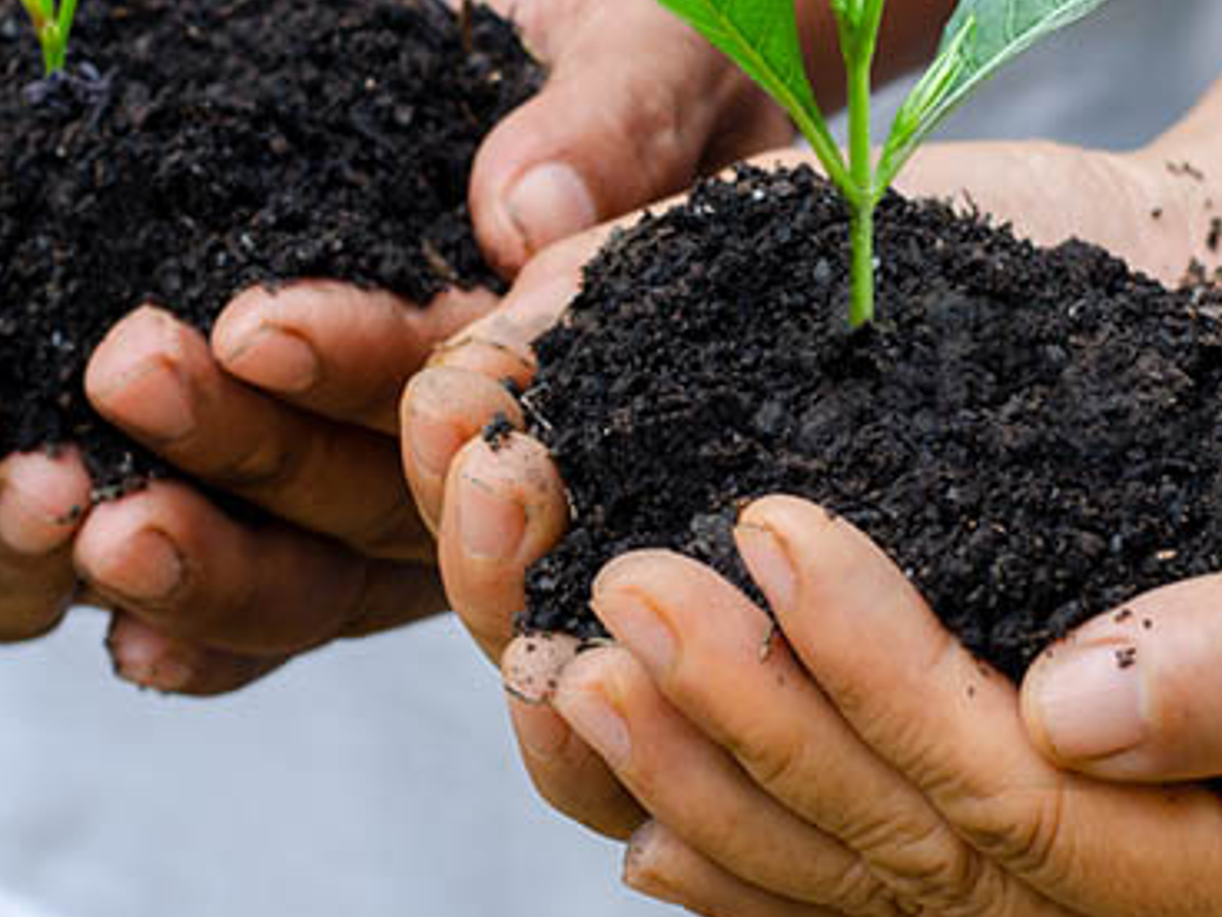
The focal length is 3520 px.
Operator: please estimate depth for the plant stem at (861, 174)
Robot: Around 20.0 inches
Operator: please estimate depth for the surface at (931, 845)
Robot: Around 19.0 inches
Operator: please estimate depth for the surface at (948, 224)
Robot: Around 21.2 inches
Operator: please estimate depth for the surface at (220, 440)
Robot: Around 22.2 inches
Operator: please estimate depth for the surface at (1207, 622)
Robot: Around 18.1 inches
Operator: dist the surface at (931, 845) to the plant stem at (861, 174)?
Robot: Around 3.8 inches
